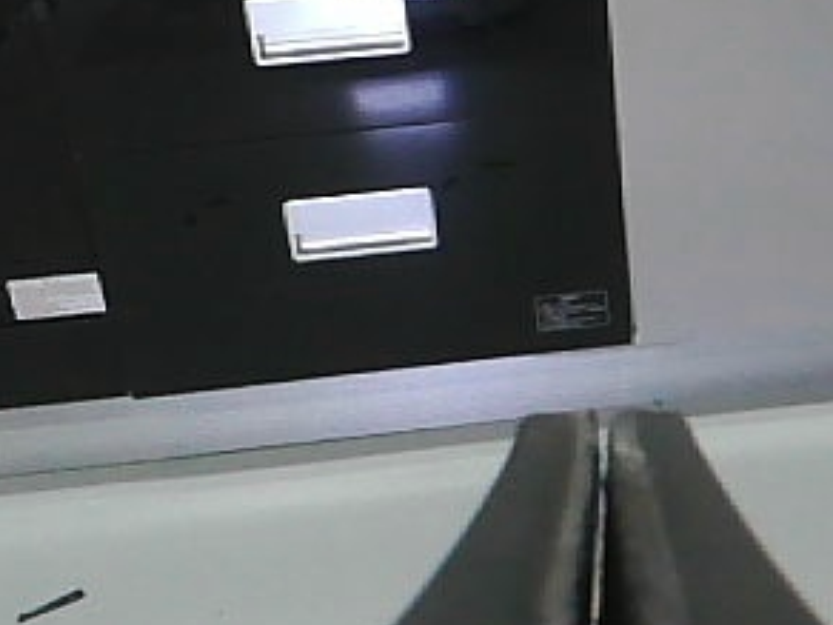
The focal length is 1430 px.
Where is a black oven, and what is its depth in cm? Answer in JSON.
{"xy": [332, 49], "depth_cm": 152.0}
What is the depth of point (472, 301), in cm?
166.9
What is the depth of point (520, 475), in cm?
10.5
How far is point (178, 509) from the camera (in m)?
1.666
